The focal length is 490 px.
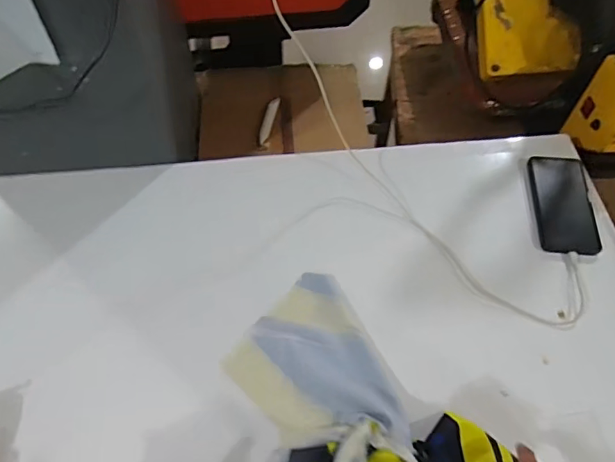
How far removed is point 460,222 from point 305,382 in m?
0.336

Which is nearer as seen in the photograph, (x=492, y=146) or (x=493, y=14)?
(x=492, y=146)

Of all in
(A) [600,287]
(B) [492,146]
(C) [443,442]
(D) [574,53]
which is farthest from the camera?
(D) [574,53]

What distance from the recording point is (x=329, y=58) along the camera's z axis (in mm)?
2054

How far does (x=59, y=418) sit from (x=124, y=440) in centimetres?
8.7

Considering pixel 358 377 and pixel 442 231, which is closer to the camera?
pixel 358 377

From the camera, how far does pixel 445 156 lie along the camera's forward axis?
792mm

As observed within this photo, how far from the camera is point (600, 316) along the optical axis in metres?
0.661

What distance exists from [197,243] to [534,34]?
2.410 feet

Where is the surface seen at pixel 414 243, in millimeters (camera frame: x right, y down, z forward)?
(153, 18, 714)

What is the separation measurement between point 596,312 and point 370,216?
0.324m

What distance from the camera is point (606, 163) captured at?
107.3 centimetres

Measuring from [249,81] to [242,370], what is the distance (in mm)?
639

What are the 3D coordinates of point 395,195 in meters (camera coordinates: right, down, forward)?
(0.135, -0.054, 0.763)

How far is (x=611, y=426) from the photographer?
0.594 metres

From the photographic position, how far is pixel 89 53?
1.966ft

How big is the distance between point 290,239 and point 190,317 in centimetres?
18.5

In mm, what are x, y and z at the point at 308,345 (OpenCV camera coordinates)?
(0, 147, 632)

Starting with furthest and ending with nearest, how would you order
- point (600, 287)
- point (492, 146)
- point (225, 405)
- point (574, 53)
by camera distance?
point (574, 53)
point (492, 146)
point (600, 287)
point (225, 405)

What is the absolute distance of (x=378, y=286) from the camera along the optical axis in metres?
0.700

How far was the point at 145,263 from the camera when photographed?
2.356 ft

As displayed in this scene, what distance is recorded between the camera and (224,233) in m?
0.743

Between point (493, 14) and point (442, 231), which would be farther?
point (493, 14)
